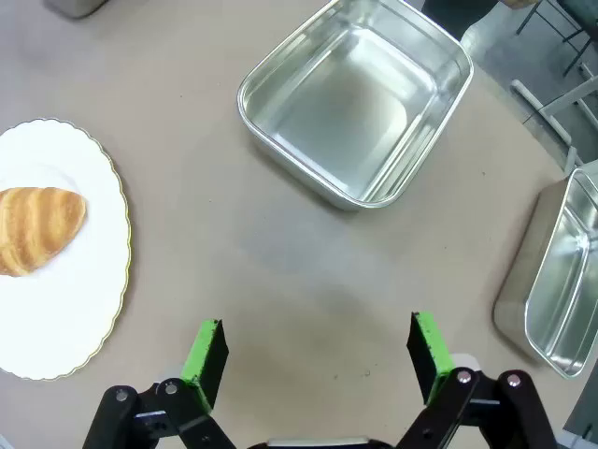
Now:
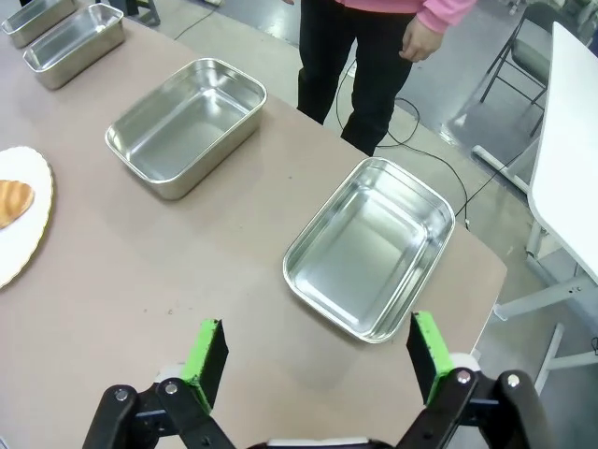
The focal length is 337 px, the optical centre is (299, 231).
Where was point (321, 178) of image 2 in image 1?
[512, 176]
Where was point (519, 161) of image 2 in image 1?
[557, 103]
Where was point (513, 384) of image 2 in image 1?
on the gripper
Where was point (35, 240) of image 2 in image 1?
[118, 295]
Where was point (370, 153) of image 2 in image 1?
hidden
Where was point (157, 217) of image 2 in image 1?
[329, 238]
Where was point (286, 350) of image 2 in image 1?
hidden
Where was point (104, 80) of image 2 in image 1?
[168, 0]
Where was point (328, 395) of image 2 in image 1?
hidden
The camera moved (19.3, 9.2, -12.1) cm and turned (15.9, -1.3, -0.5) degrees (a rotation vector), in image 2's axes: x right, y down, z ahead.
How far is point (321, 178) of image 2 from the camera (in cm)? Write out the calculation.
In image 1: (512, 176)
Lens distortion: too large to triangulate
Depth ≈ 40.9 cm
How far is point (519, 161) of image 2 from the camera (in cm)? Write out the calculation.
In image 1: (557, 103)
Lens distortion: too large to triangulate
Depth ≈ 145.5 cm
